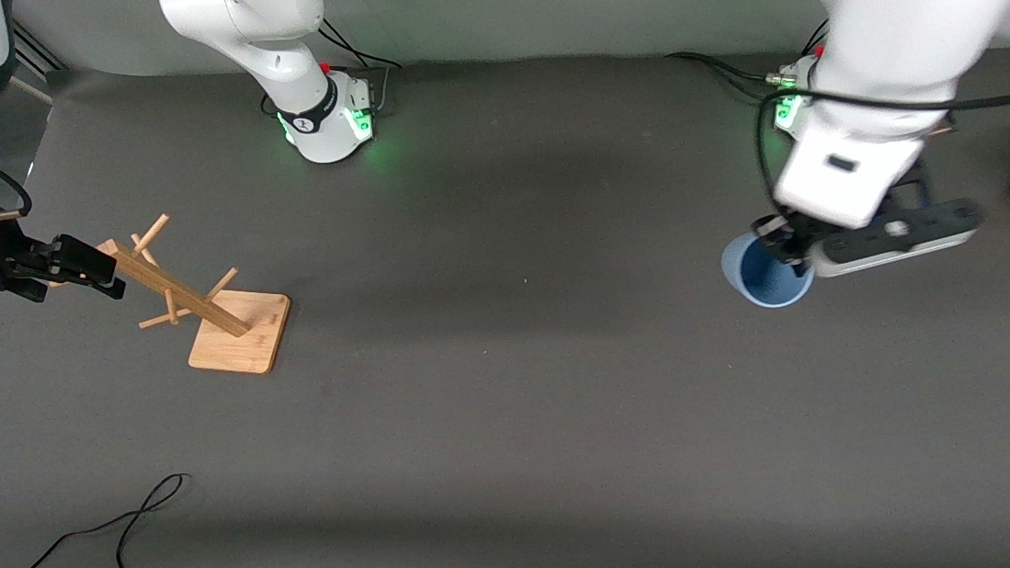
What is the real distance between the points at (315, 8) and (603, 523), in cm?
95.5
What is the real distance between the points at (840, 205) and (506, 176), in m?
0.908
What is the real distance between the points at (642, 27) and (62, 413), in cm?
136.4
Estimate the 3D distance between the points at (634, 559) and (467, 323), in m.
0.509
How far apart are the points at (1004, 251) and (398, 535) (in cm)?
121.8
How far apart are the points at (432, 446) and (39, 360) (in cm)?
78.7
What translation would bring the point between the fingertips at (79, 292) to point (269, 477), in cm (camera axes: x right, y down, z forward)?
3.3, 29.6, 36.9
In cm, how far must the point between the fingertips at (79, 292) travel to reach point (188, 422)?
48.3
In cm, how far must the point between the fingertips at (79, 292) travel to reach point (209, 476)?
48.4
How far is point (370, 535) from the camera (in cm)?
99.9
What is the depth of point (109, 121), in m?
1.339
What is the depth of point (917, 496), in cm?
98.3
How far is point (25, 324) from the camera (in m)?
1.170
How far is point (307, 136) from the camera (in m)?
1.195
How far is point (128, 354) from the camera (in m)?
1.137
